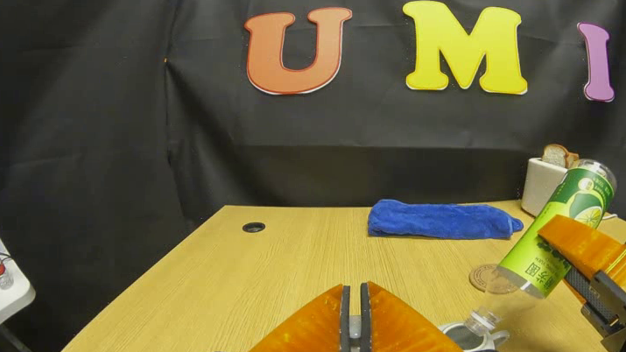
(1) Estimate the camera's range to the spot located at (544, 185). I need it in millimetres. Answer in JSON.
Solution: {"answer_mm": 499}
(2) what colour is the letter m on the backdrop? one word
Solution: yellow
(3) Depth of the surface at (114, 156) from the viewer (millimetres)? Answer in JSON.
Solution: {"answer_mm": 605}
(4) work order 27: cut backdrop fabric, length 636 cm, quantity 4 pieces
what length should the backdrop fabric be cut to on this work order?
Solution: 636 cm
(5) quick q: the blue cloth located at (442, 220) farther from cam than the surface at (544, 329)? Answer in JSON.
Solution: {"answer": true}
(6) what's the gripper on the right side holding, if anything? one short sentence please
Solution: it's holding a tilted green can with a picture of a cut fruit on it.
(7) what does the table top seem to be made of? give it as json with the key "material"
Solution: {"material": "wood"}
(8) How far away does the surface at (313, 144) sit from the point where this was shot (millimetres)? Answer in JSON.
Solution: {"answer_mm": 723}
